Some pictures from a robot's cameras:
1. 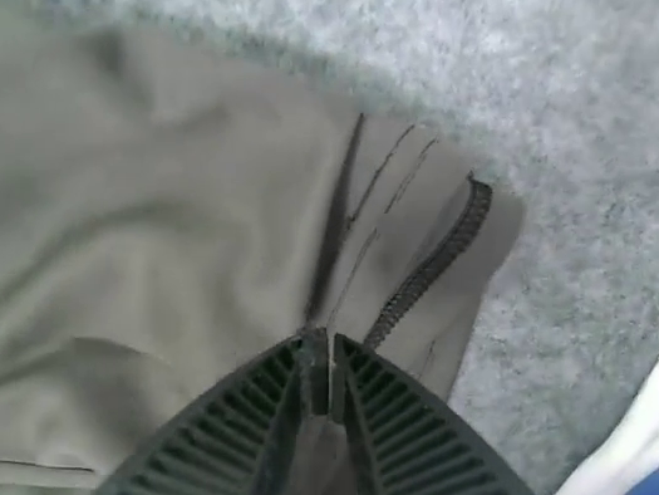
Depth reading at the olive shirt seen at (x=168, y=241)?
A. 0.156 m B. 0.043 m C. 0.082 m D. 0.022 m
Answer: A
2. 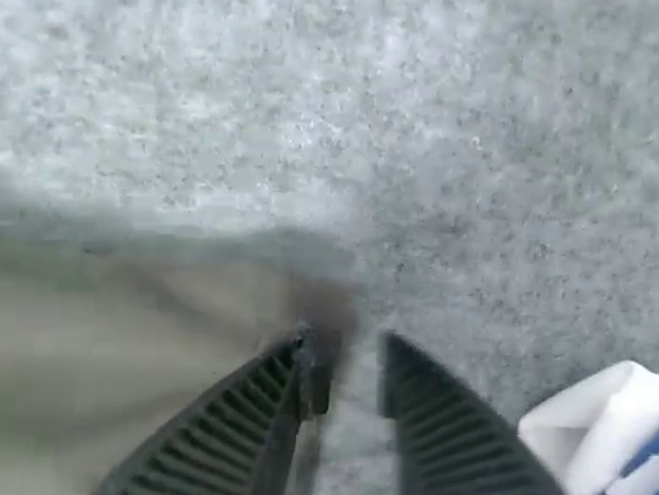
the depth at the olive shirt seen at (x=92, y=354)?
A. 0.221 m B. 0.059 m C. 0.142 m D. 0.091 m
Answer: C
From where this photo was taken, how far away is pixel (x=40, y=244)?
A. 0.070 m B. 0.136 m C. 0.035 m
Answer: B
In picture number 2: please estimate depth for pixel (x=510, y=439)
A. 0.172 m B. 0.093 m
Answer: B
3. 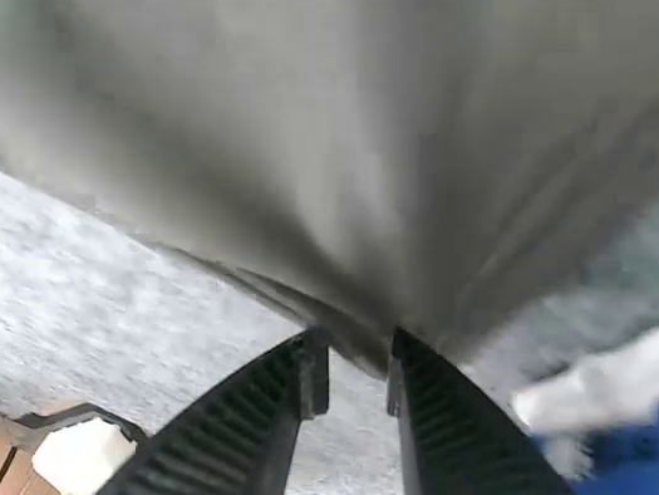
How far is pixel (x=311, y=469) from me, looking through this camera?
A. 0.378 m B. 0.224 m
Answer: B
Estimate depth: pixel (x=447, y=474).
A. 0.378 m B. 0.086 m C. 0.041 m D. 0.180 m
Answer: B
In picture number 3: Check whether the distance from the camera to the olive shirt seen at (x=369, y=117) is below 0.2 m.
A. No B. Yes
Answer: B
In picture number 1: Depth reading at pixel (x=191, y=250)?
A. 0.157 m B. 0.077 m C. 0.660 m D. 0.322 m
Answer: A
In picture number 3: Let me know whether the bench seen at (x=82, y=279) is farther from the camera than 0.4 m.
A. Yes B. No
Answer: B
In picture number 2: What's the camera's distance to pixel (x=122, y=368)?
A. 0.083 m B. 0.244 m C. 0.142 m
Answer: C
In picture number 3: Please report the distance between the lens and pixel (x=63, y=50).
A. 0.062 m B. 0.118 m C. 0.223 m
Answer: B
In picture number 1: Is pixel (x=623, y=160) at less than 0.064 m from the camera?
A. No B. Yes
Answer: A
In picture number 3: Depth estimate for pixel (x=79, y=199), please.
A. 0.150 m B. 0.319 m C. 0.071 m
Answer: A
